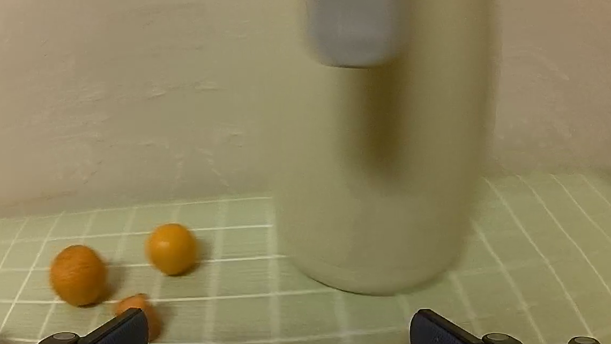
Q1. If the image were flipped only top to bottom, which side of the small orange fruit at pixel column 172, row 246 would the tall cream jug be on, right or left?
A1. right

Q2. If a sonar at the camera pinged, whose echo would come back first, the tall cream jug or the small orange fruit at pixel column 172, row 246?
A2. the tall cream jug

Q3. A speaker who always confuses left and right asks for 'the left one' of the small orange fruit at pixel column 172, row 246 and the tall cream jug in this picture. Which do they actually want, the tall cream jug or the small orange fruit at pixel column 172, row 246?
A3. the tall cream jug

Q4. If a robot cleared objects in order of distance from the camera, farthest first, would the small orange fruit at pixel column 172, row 246 be cleared before the tall cream jug?
A4. yes

